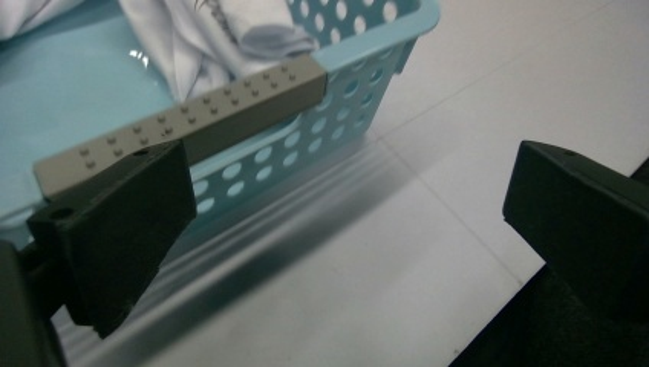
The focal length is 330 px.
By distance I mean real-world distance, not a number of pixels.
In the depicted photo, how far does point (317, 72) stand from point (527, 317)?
0.149m

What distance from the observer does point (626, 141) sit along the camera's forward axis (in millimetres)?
224

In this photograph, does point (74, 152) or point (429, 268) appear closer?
point (74, 152)

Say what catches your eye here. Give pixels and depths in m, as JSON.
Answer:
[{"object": "grey handle strip", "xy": [184, 121], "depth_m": 0.089}]

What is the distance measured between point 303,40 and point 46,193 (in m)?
0.158

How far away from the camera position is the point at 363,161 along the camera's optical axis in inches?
7.54

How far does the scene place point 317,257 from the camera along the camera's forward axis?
16.0 centimetres

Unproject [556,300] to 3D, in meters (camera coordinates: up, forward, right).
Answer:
(-0.057, 0.161, 0.113)

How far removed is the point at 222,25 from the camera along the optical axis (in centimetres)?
18.1

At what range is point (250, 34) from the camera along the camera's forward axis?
161 mm

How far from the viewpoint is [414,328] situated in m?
0.148

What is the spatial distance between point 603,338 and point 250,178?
0.582ft

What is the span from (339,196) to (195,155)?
0.096 m

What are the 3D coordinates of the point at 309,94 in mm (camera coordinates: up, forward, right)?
(28, 105, -5)

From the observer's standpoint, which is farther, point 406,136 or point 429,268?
point 406,136

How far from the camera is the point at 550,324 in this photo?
0.155 m

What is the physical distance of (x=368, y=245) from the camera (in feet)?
0.544
